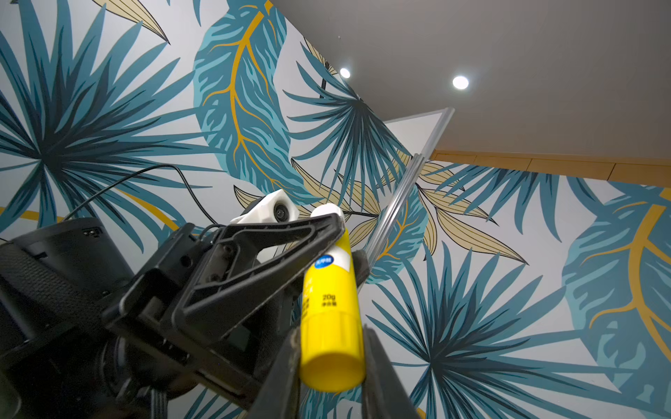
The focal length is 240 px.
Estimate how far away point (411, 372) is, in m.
0.568
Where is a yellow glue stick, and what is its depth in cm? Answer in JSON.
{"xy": [332, 333], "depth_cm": 8.0}
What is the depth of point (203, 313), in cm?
10.1
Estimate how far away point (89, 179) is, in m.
0.436
